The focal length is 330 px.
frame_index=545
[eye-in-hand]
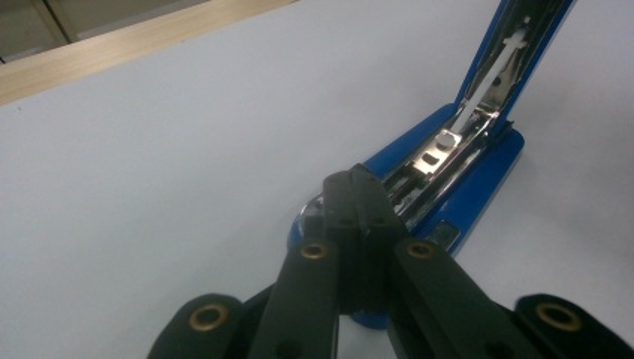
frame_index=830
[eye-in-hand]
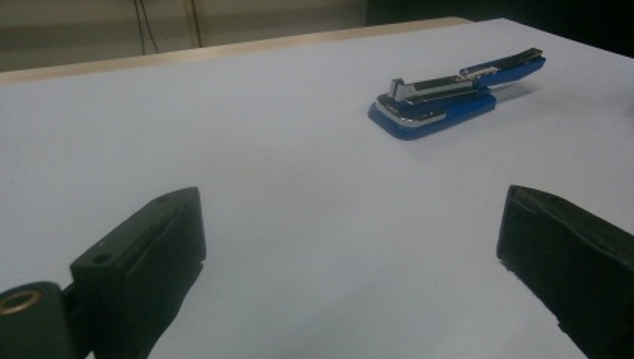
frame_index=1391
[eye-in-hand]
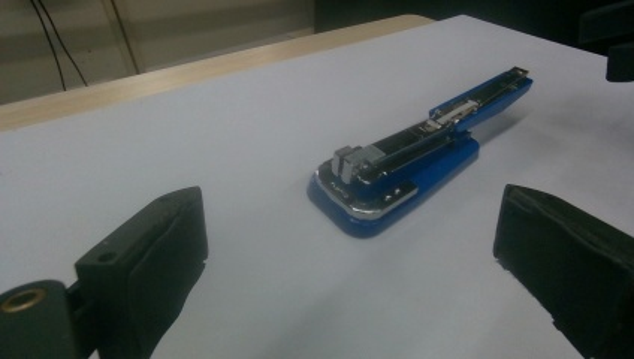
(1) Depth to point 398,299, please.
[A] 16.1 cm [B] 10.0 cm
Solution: [A]
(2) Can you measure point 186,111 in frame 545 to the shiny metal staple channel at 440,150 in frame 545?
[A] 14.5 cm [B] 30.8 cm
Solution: [A]
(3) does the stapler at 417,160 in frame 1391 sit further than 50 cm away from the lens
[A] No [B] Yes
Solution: [A]
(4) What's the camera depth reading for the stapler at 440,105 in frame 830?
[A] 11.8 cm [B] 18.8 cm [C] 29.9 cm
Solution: [C]
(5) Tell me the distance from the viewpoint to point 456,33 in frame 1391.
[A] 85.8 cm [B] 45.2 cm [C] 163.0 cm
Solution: [B]
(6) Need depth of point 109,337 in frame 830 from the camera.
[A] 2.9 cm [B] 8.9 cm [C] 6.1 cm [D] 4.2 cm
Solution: [C]
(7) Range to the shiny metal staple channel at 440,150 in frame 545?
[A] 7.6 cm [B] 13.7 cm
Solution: [B]
